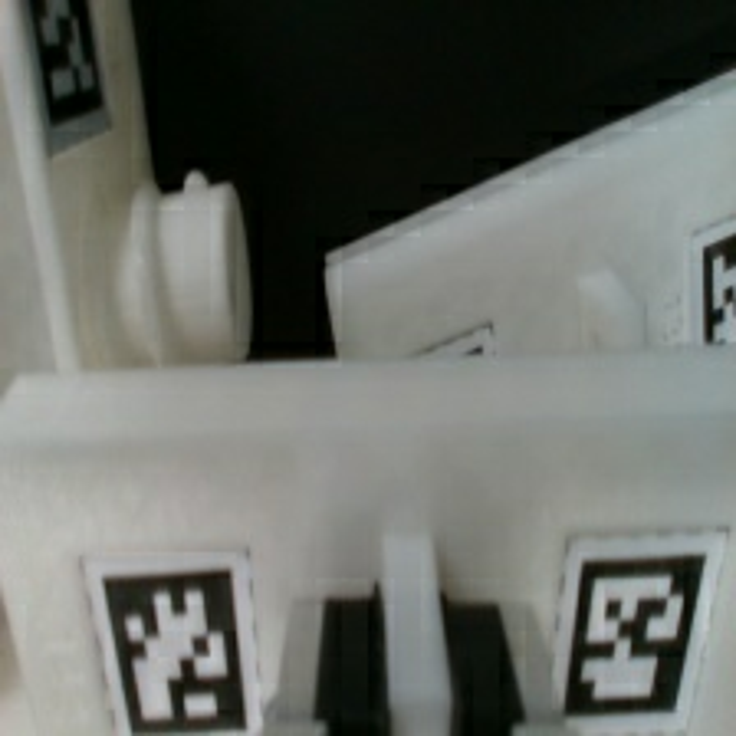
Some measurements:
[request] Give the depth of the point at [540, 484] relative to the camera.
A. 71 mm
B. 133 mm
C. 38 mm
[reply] A. 71 mm
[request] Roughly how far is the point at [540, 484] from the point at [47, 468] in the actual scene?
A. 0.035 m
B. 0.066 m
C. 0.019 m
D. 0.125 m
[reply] B. 0.066 m
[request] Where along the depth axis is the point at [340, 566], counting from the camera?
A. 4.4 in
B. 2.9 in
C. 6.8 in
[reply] B. 2.9 in
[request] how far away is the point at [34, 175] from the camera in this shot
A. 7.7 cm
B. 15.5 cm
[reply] A. 7.7 cm
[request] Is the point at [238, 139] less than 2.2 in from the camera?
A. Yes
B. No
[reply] B. No
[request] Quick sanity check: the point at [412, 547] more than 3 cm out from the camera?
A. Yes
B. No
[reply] A. Yes
